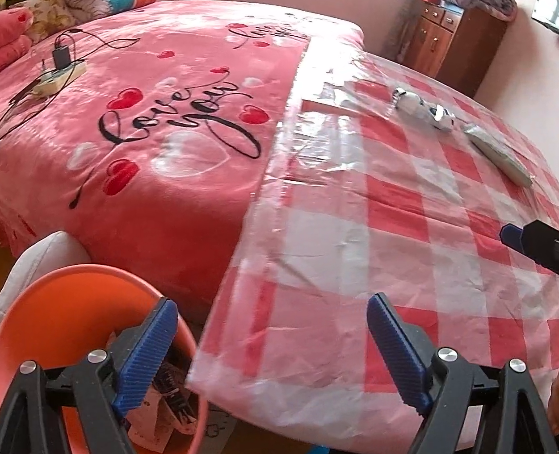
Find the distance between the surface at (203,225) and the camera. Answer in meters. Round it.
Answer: The surface at (203,225) sits about 0.29 m away.
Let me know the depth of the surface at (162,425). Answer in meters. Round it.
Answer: Approximately 0.24 m.
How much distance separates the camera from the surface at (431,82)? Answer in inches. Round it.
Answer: That's 17 in.
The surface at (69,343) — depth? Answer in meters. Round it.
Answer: It's about 0.22 m away.
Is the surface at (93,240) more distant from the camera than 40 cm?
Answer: No
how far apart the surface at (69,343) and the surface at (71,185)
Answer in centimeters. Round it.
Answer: The distance is about 21 cm.
